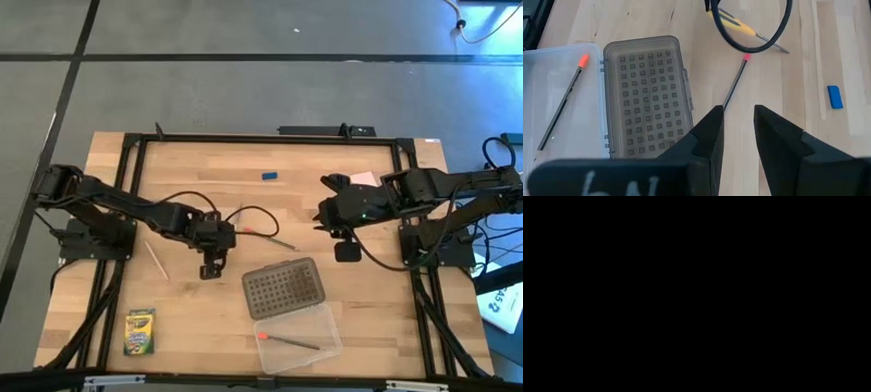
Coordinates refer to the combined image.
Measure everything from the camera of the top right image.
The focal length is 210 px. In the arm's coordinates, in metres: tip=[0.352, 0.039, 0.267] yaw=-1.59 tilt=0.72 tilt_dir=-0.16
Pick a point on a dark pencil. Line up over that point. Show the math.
Dark pencil: pixel (733, 86)
Where the gripper would land: (705, 144)
Gap right in the picture ≈ 0.054 m
Gap up in the picture ≈ 0.111 m
Picture right, in the arm's axes = (cos(yaw), sin(yaw)) = (cos(-1.59), sin(-1.59)) = (-0.019, -1.000)
Picture up, in the arm's axes = (-sin(yaw), cos(yaw)) = (1.000, -0.019)
Move = gap right · picture right + gap up · picture up = 0.054 · (-0.019, -1.000) + 0.111 · (1.000, -0.019) = (0.110, -0.056) m
Goal = tip + move = (0.352, 0.039) + (0.110, -0.056) = (0.462, -0.017) m
Length of the move = √(0.110² + (-0.056)²) = 0.123 m
Lined up before the move (within 0.02 m)? 0.123 ≥ 0.02, so no
